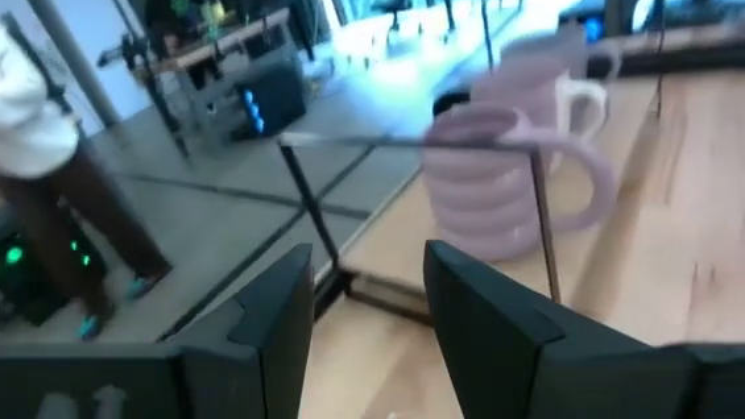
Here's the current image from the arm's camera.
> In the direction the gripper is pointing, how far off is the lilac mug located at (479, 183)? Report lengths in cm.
19.2 cm.
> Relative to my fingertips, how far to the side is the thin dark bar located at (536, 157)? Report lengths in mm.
97 mm to the right.
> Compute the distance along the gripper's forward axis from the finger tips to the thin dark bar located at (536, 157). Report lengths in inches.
4.5 in.
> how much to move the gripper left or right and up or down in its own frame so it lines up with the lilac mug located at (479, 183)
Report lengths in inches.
3.9 in to the right, then 1.9 in down.
